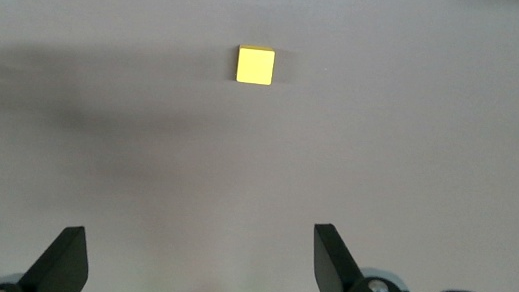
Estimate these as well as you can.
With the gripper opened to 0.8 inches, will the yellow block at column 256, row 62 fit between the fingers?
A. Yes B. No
B
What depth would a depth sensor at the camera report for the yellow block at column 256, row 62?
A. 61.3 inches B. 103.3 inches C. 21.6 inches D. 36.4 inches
C
